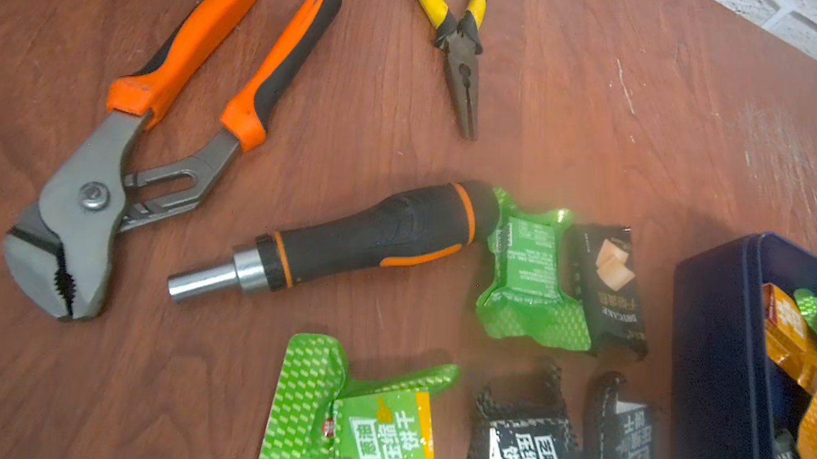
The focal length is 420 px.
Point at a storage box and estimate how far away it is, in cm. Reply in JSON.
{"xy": [734, 396], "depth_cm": 23.7}
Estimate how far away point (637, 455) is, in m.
0.221
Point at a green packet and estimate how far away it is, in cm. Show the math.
Position in the image: (524, 306)
Edges: (531, 337), (551, 211)
Size in pixels = √((551 − 531)² + (337 − 211)²) = 128 px
Physical size ≈ 7.4 cm
Distance = focal length × physical size / size in pixels = 420 × 7.4 / 128 = 24.3 cm
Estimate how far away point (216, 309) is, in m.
0.187
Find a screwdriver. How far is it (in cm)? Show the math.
Position in the image: (418, 227)
Edges: (168, 288), (497, 206)
Size in pixels = √((497 − 168)² + (288 − 206)²) = 339 px
Physical size ≈ 15.1 cm
Distance = focal length × physical size / size in pixels = 420 × 15.1 / 339 = 18.7 cm
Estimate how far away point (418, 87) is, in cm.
27.3
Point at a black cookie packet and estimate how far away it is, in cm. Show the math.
Position in the image: (600, 245)
Edges: (596, 224), (614, 343)
Size in pixels = √((614 − 596)² + (343 − 224)²) = 120 px
Physical size ≈ 7.2 cm
Distance = focal length × physical size / size in pixels = 420 × 7.2 / 120 = 25.2 cm
